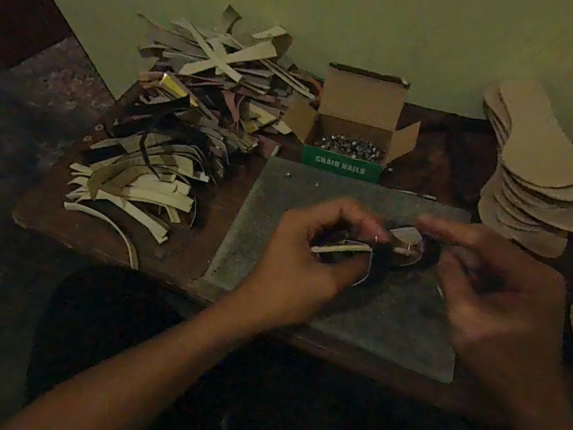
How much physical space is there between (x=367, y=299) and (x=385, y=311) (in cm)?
2.3

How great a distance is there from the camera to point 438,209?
1.394ft

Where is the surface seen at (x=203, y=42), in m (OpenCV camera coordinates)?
(-0.140, -0.291, 0.518)

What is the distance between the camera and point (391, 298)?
14.15 inches

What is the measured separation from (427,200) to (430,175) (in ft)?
0.17

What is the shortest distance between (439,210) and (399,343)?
0.19 meters

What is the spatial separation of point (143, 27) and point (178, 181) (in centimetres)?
32.6

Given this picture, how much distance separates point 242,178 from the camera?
18.70 inches

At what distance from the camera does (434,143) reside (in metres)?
0.50

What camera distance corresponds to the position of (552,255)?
359 millimetres

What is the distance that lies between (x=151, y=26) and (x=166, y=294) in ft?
1.56

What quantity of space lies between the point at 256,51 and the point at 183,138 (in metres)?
0.17

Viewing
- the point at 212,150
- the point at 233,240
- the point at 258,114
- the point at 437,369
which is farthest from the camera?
the point at 258,114

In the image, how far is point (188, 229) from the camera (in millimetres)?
427

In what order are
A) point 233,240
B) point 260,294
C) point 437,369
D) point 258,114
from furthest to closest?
1. point 258,114
2. point 233,240
3. point 437,369
4. point 260,294

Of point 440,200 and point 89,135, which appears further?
point 89,135

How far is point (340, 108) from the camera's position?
0.48 metres

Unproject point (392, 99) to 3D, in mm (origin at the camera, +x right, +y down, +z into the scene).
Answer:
(154, -167, 447)

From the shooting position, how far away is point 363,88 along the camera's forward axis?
0.46 meters

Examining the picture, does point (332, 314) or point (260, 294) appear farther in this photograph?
point (332, 314)

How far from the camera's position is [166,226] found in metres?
0.42

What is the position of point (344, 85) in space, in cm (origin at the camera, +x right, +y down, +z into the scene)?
(8.6, -19.4, 45.9)

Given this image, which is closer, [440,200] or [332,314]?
[332,314]
